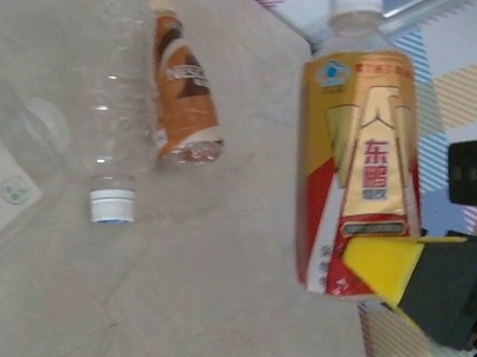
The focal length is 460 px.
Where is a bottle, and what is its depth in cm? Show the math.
Position in the image: (360, 128)
Opposite edges: (302, 140), (417, 140)
Size in the image = 417 - 302 = 115 px
Actual size ~ 6.4 cm
Distance from the camera = focal length * actual size / size in the image = 460 * 6.4 / 115 = 25.6 cm
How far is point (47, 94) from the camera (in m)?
0.335
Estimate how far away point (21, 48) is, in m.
0.327
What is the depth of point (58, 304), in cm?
30.7
